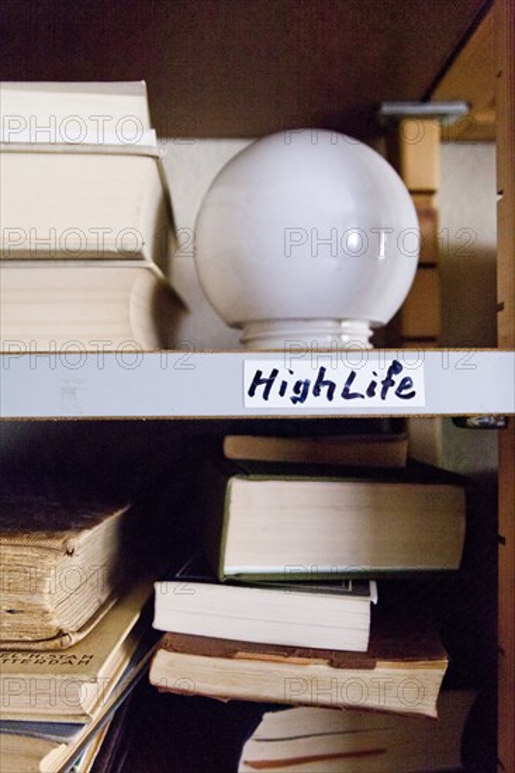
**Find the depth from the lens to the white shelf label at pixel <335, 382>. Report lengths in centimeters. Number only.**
58.1

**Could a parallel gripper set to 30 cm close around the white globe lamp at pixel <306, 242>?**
yes

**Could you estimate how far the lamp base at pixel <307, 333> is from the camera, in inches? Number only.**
26.8

